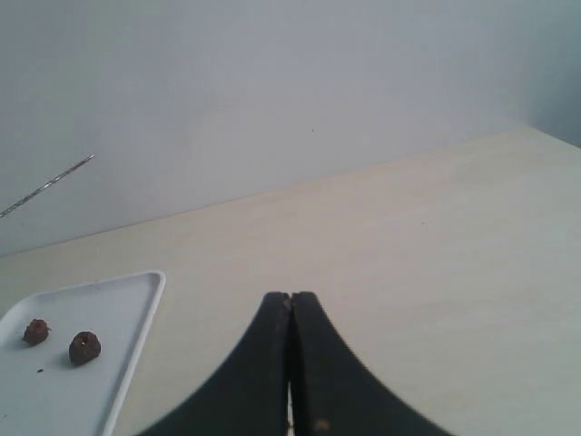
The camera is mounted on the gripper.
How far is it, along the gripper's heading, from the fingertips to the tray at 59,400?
0.210m
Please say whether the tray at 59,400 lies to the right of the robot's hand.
no
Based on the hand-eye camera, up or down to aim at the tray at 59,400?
down
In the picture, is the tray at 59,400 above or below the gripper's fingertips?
below
